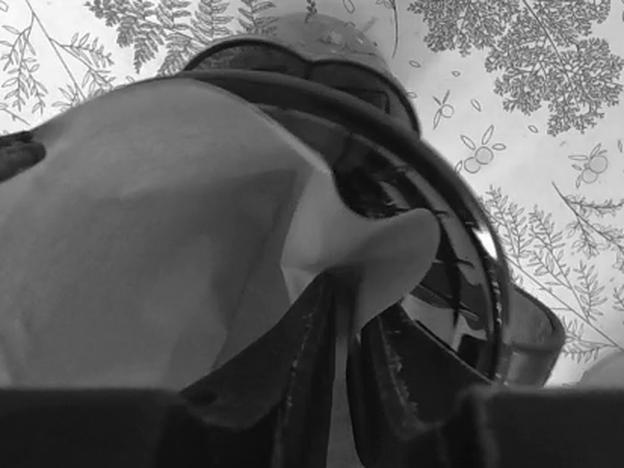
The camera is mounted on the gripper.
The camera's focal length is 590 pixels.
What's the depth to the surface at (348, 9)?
285 mm
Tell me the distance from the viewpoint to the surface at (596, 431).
32 mm
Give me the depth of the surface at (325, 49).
295 mm
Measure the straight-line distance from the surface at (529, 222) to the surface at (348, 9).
150 mm
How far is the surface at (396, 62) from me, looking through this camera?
293 mm
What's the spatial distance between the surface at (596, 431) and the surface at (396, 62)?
280 mm
